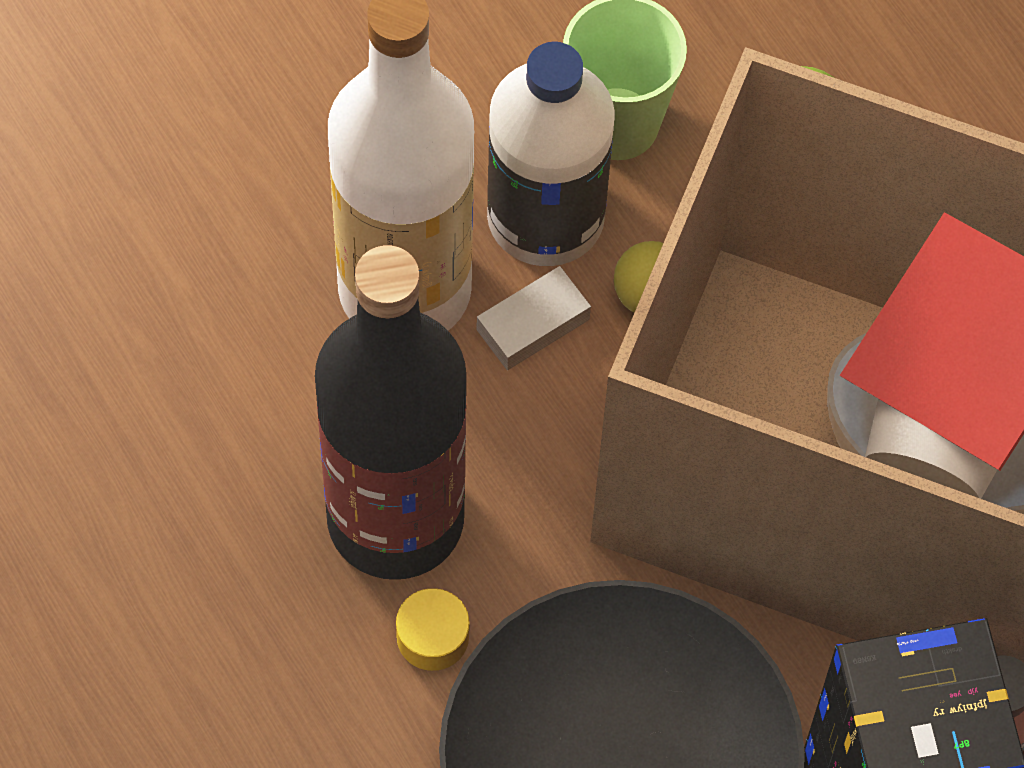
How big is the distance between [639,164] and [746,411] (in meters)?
0.167

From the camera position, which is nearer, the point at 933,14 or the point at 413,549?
the point at 413,549

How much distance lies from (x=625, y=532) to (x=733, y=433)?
181mm

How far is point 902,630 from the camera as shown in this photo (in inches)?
70.51

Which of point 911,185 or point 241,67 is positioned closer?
point 911,185

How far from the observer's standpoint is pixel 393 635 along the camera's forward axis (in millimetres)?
1824

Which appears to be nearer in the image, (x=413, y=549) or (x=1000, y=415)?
(x=1000, y=415)

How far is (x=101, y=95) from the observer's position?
1.958 metres

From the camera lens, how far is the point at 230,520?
1850 mm

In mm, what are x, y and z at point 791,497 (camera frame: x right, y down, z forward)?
(141, 57, 1693)

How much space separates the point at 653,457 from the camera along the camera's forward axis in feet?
5.623

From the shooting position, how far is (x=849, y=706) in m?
1.600

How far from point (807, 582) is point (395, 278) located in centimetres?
33.2

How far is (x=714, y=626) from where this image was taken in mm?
1787

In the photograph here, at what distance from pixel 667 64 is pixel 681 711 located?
373mm

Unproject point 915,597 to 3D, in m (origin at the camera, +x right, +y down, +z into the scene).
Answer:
(0.209, 0.111, 1.745)

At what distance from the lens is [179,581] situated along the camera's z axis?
6.019ft
